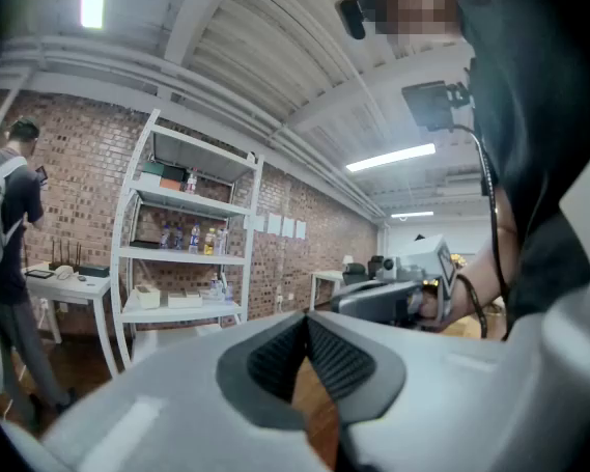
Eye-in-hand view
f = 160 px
Tell me how far into the scene pixel [239, 174] sits, measured from the camera. (in centimetres) Digits only.

150

How far does the camera sit from pixel [346, 196]? (in centimetres) Digits only.

375

How much more remote from the camera is pixel [370, 144] than pixel [231, 96]? (in centimetres) Digits only.

105

Is pixel [282, 116] farther from the camera than pixel [311, 234]? Return a boolean.

false

Pixel [260, 144] is how far from the camera? (in centimetres) Digits only.

210

